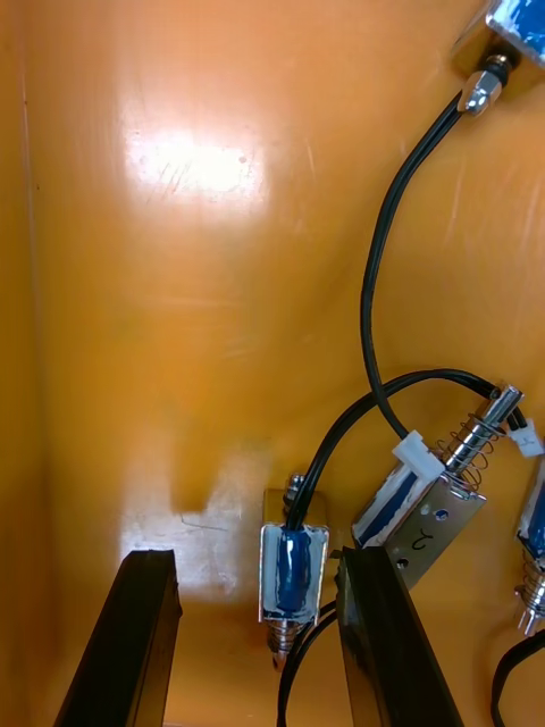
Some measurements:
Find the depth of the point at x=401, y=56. 86 millimetres
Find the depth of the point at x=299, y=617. 109 millimetres
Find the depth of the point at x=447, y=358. 102 millimetres
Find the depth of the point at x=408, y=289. 98 millimetres
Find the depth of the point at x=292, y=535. 101 millimetres
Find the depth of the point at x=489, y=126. 89 millimetres
